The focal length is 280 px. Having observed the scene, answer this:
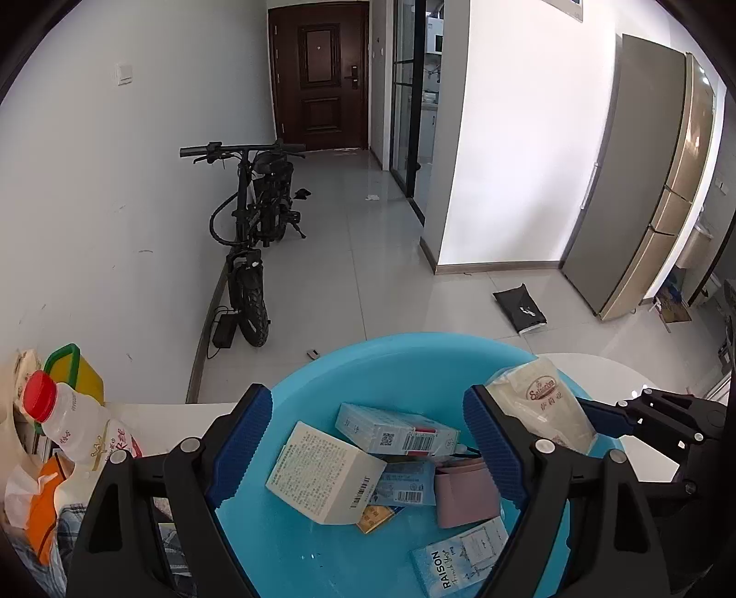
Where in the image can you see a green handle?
(74,359)

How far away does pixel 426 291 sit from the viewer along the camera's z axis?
149.0 centimetres

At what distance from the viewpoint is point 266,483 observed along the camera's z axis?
0.542 ft

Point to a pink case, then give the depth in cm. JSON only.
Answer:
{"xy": [465, 499], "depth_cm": 19.8}

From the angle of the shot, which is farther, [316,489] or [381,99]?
[381,99]

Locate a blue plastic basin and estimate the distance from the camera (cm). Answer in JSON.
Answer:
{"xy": [322, 368], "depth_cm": 20.4}

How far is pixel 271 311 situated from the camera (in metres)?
1.389

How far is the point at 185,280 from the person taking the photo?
3.555ft

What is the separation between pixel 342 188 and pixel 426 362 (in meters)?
2.534

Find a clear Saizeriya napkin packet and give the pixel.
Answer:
[543, 410]

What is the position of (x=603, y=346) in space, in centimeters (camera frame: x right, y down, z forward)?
(134.8, 20.3, 119.3)

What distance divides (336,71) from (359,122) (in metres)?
0.801

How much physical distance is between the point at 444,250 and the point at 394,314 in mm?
470

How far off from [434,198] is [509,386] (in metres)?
1.478

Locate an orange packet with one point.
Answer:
[42, 502]

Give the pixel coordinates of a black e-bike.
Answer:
[258,230]

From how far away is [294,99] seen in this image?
2731mm

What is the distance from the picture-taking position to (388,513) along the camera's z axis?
20.2 cm

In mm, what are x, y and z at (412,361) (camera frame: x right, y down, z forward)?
(36, 41, 223)

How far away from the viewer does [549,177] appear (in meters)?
1.173

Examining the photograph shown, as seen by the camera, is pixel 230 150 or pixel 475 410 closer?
pixel 475 410

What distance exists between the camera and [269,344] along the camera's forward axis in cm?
125.1

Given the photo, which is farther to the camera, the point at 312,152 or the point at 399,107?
the point at 312,152
